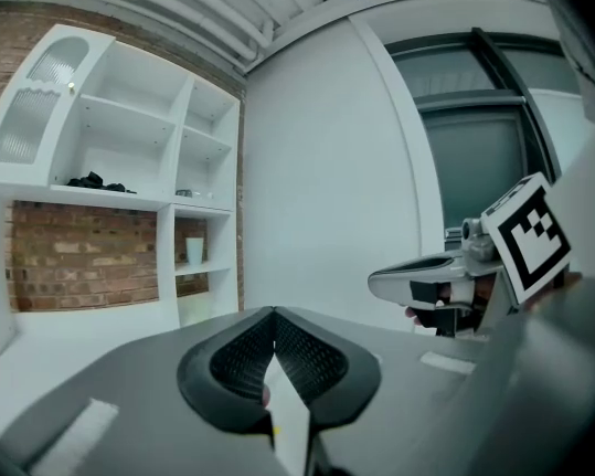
**What distance is the point at (344, 327) from the camera at (centimetres)?**
8.2 centimetres

**i need the depth for the point at (257, 179)
[centimetres]**
108.1 centimetres

**how about the point at (305, 184), is it farther than 40 centimetres from the camera**
yes

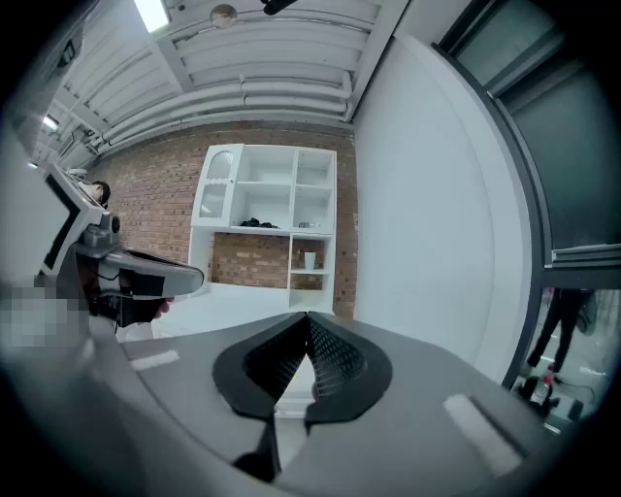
**What distance is the point at (251, 152) from the camera at (centimetres)?**
100.6 centimetres

**i need the depth for the point at (379, 258)
[centimetres]**
96.4 centimetres

**how about the point at (274, 168), is it farther than 290 centimetres from the camera**
no

